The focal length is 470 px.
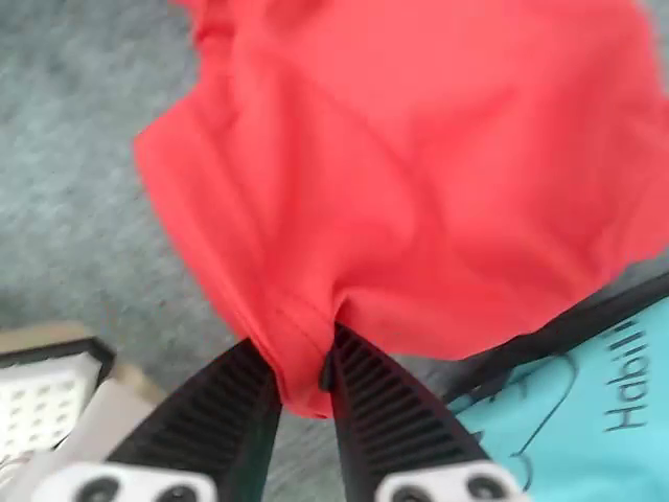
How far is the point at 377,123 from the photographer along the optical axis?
0.561 ft

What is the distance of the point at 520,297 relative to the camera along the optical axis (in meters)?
0.186

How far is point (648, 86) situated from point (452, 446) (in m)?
0.165

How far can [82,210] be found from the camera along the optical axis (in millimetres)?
197

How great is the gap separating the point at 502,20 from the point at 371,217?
82 millimetres

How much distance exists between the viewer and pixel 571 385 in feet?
0.684

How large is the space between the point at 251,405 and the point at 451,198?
0.362 ft

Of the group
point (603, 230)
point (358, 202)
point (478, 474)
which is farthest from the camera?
point (603, 230)

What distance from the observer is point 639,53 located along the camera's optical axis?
17.4cm

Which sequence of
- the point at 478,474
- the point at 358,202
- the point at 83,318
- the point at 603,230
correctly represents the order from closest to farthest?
the point at 478,474, the point at 358,202, the point at 603,230, the point at 83,318

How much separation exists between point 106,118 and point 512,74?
155 mm

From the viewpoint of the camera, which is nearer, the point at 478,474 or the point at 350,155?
the point at 478,474

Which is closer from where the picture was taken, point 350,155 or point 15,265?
point 350,155

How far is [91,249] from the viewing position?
0.203 metres

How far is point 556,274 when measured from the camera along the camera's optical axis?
0.185 m

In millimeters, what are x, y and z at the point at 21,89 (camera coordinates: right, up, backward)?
(-123, 62, -179)

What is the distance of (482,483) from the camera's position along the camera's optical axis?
0.244 ft

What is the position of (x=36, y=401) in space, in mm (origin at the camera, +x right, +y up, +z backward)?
(-135, -65, -205)

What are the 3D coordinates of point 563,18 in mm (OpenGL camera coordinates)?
(77, 82, -166)

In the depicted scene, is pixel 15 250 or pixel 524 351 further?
pixel 524 351

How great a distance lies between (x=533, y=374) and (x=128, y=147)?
19.4 cm

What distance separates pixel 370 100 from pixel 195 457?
13.0cm

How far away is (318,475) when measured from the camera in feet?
0.842
